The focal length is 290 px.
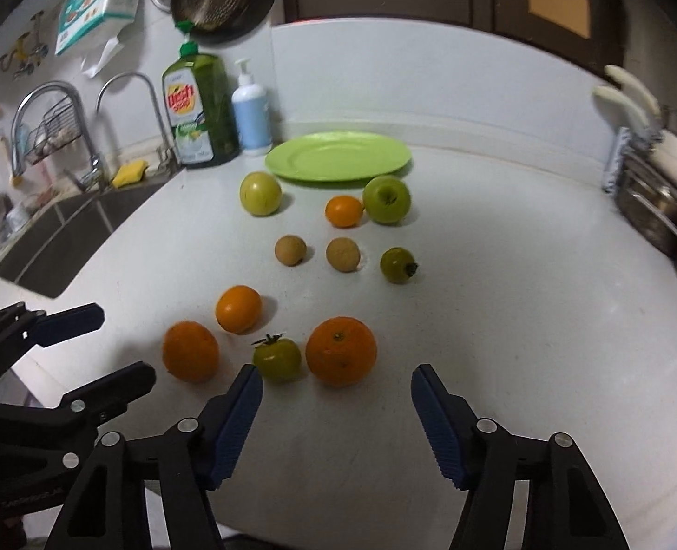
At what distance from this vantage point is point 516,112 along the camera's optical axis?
15.83 inches

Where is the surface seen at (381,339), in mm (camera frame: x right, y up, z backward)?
(30, -45, -195)

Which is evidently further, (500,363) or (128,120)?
(128,120)

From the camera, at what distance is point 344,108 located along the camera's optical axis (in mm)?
478

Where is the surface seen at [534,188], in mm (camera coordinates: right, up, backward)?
(323, 148, -380)

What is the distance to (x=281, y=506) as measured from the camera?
4.55 inches

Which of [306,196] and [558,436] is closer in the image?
[558,436]

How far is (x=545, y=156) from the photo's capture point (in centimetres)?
42.8

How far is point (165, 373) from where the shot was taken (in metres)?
0.177

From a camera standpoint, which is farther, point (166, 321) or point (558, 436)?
point (166, 321)

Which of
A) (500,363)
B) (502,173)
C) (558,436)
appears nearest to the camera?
(558,436)

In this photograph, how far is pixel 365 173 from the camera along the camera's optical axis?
0.371 m

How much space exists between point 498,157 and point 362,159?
0.922ft

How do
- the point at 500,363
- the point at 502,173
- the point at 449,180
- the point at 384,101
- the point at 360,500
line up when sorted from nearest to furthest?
the point at 360,500 < the point at 500,363 < the point at 449,180 < the point at 502,173 < the point at 384,101

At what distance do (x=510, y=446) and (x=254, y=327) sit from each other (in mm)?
186

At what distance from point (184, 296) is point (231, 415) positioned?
190 mm

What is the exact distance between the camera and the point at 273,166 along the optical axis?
1.277 ft

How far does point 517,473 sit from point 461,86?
55.5cm

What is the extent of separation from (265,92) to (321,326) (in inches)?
17.51

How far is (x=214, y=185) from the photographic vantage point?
16.03 inches

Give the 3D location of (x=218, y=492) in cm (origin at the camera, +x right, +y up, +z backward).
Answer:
(-6.9, -12.4, -11.9)

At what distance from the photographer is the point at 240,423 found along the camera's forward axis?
8.3 centimetres

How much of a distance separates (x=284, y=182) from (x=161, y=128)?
334mm
